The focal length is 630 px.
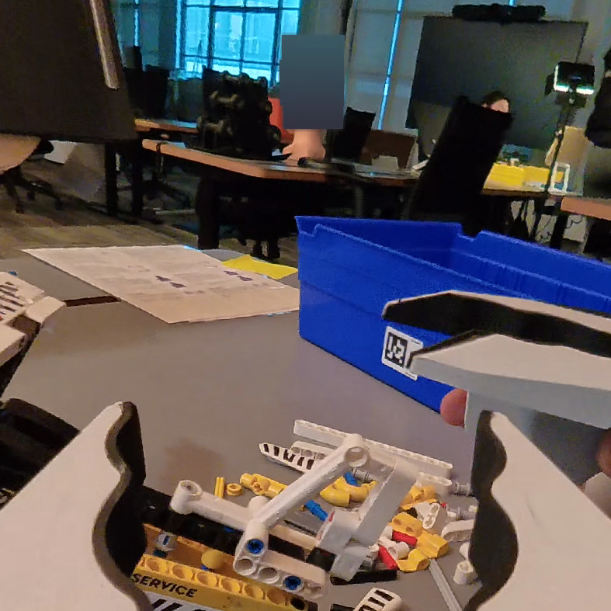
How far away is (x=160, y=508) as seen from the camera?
0.600 ft

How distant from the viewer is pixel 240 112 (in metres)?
2.708

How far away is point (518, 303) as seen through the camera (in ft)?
0.795

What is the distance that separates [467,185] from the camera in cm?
263.8

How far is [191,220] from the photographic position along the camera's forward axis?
5.240m

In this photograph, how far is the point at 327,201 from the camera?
2.891 m
